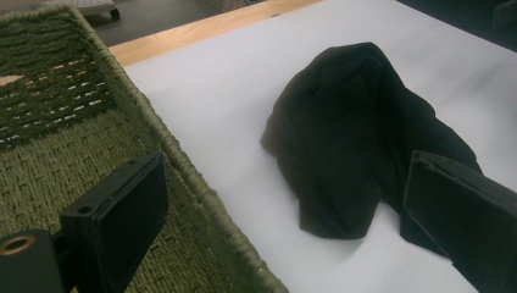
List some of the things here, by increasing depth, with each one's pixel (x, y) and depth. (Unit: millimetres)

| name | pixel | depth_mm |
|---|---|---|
| black cloth | [344, 132] | 221 |
| green woven basket | [72, 116] | 290 |

